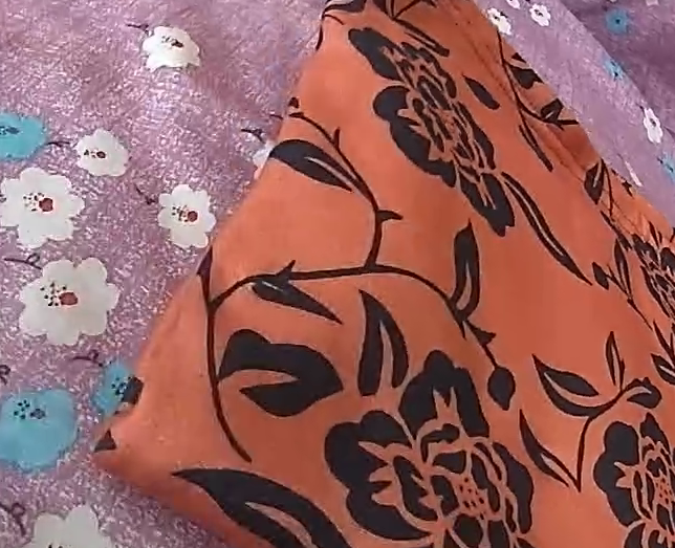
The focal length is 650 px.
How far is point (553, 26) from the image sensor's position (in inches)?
18.32

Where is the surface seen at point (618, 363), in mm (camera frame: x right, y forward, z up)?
(105, 220, -27)

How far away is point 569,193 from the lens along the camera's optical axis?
0.874 ft

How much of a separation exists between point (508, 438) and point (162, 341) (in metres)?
0.100

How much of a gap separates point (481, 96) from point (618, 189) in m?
0.104

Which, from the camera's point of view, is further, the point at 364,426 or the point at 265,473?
the point at 364,426

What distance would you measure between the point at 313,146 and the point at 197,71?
6.5cm

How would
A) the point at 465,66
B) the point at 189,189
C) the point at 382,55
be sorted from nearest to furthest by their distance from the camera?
the point at 189,189
the point at 382,55
the point at 465,66

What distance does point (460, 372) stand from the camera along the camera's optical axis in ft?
0.547

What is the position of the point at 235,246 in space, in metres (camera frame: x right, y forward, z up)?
(-0.023, 0.145, 0.006)

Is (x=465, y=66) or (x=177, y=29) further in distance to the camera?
(x=465, y=66)

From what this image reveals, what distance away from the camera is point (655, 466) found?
20.4 cm

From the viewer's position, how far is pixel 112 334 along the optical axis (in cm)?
14.2

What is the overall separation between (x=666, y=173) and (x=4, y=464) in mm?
487

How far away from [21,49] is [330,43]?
10.0 centimetres

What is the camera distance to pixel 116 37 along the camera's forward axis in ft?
0.685

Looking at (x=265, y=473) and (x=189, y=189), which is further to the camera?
(x=189, y=189)

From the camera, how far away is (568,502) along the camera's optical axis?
0.175 metres

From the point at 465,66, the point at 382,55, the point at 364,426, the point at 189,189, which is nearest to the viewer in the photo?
the point at 364,426

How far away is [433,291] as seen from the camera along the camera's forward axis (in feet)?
0.553

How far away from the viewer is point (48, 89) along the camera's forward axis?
0.583 ft

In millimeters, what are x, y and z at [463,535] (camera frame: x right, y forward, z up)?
(32, 140, -58)
